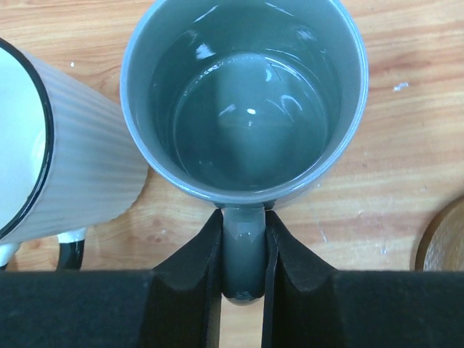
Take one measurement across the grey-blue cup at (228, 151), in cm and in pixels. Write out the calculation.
Physical size ≈ 7.0 cm
Endpoints: (141, 151), (342, 151)
Size in the image = 342 - 141 = 201 px
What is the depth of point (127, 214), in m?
0.21
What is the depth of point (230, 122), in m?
0.16
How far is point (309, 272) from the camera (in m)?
0.08
